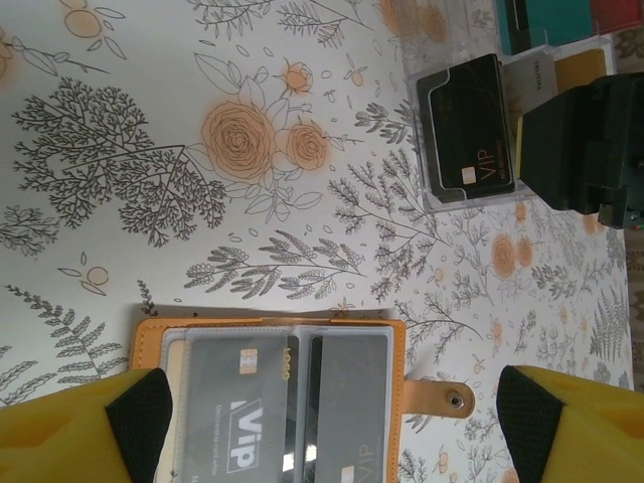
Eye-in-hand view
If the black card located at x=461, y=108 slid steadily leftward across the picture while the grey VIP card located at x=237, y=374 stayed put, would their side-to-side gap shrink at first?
yes
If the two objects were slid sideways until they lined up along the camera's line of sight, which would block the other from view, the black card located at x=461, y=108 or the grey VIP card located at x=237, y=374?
the grey VIP card
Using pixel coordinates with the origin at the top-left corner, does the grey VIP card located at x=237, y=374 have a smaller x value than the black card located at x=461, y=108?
yes
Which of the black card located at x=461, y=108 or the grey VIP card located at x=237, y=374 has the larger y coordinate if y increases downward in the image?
the grey VIP card
